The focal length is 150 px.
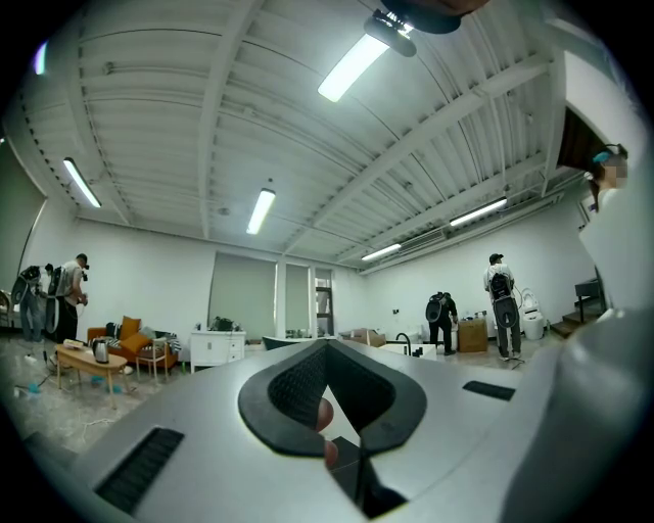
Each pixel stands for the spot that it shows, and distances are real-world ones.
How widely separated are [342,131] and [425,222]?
2.313 meters

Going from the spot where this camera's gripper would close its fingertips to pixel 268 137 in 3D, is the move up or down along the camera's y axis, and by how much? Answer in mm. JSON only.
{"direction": "up", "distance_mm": 1408}

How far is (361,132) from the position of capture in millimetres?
1354

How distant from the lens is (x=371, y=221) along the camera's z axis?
120.02 inches

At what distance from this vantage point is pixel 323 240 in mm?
3748

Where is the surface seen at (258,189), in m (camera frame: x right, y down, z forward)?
(-1.007, -1.085, 2.047)

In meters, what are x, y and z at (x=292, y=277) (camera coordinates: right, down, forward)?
(-0.935, 0.413, 4.238)

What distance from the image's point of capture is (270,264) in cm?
393.1

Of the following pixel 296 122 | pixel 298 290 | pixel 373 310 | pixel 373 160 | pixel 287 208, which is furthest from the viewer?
pixel 373 310

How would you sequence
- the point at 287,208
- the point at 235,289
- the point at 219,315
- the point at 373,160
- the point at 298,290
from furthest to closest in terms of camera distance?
the point at 298,290, the point at 235,289, the point at 219,315, the point at 287,208, the point at 373,160

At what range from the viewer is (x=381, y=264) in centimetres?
473.2

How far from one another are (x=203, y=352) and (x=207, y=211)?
96.46 inches

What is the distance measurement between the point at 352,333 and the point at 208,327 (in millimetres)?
3467

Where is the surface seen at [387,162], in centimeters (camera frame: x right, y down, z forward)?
(71.6, -116.2, 153.9)

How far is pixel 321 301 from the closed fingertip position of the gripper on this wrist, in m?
4.721

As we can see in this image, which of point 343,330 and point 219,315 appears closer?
point 219,315

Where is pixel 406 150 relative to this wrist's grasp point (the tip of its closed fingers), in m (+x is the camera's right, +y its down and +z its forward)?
(0.866, -1.281, 1.245)

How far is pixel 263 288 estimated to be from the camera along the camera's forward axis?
3.654 m

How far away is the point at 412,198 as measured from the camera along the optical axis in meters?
2.362

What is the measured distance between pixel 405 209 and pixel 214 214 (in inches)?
141.17

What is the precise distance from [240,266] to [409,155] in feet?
12.860

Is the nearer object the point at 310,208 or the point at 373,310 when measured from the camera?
the point at 310,208

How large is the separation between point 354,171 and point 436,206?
1.831 meters

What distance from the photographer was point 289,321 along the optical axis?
3.828 m

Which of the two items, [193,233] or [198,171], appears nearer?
[198,171]

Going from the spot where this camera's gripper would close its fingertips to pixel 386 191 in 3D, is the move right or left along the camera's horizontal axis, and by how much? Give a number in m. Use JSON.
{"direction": "right", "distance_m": 0.957}

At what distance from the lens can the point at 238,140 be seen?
1297 millimetres
